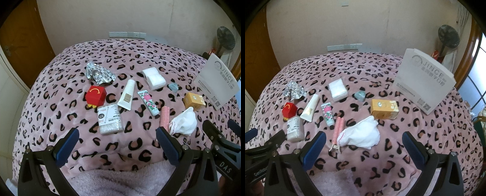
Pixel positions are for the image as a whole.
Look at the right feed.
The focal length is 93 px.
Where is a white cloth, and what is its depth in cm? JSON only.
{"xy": [361, 135], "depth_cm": 21.4}
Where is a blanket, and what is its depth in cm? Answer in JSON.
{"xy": [433, 128], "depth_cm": 27.9}
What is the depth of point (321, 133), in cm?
9.6
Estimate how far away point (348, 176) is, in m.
0.16
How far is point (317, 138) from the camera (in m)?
0.09
